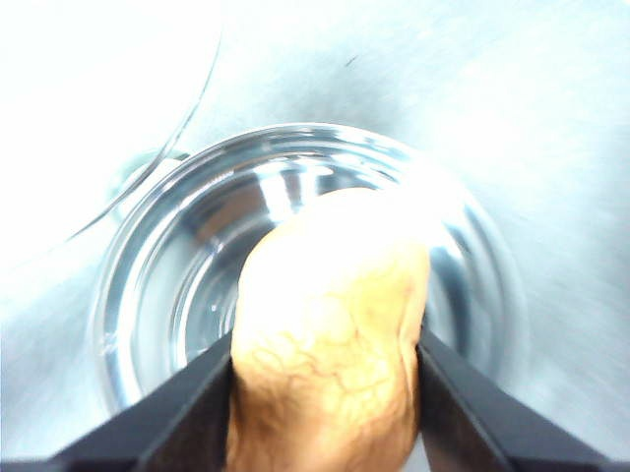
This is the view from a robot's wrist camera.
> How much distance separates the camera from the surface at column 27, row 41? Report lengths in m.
Somewhere near 0.498 meters.
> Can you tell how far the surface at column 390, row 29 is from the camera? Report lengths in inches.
I'd estimate 19.9 inches.
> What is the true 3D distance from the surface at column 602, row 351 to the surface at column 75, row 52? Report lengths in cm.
Best guess: 60.6 centimeters.
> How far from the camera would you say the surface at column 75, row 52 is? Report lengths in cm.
I'd say 49.3 centimeters.
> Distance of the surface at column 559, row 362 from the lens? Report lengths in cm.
It's about 38.2 centimeters away.
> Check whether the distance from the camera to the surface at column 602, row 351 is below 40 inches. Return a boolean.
True
